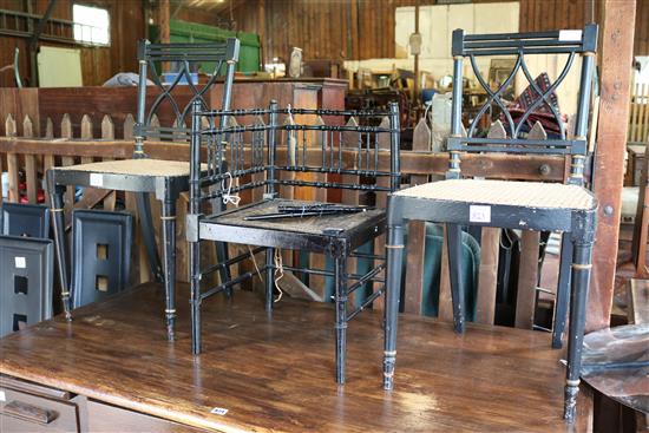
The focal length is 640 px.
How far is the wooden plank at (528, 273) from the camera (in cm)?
228.3
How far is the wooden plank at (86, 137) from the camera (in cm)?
315.0
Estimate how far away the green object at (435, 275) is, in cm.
251.0
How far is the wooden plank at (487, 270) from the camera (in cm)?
231.6
